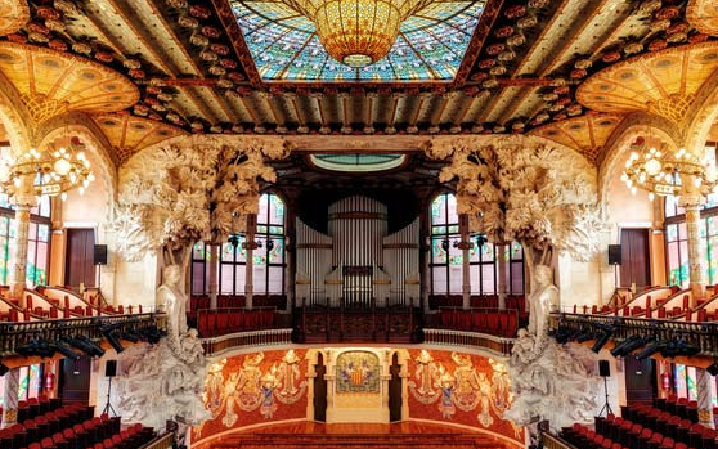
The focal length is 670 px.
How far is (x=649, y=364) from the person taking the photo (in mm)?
20063

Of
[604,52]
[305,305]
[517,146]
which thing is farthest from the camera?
[305,305]

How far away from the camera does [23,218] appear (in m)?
14.6

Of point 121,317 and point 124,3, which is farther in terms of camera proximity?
point 121,317

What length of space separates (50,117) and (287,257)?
12286 mm

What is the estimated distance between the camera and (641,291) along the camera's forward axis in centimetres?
1909

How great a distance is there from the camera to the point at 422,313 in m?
24.7

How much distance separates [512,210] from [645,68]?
6.58 meters

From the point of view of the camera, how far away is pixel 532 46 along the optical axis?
12.4m

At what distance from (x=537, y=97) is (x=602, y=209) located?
4563 mm

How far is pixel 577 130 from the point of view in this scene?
18.3m

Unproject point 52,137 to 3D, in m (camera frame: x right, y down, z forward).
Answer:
(-6.88, -1.97, 14.92)

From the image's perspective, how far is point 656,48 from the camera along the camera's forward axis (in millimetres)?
12143

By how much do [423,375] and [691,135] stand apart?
1389cm

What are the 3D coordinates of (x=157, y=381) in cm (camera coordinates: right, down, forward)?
(-531, 413, 1786)

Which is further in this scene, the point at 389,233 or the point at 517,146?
the point at 389,233

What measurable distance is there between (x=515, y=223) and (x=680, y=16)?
28.8 feet

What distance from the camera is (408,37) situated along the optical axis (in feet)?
41.1

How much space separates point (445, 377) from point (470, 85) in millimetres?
12937

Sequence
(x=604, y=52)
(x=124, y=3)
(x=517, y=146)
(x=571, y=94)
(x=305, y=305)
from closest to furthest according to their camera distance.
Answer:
(x=124, y=3), (x=604, y=52), (x=571, y=94), (x=517, y=146), (x=305, y=305)

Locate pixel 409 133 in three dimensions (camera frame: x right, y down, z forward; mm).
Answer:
(1439, -2586, 18807)

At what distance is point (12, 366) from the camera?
38.8ft

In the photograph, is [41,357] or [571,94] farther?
[571,94]
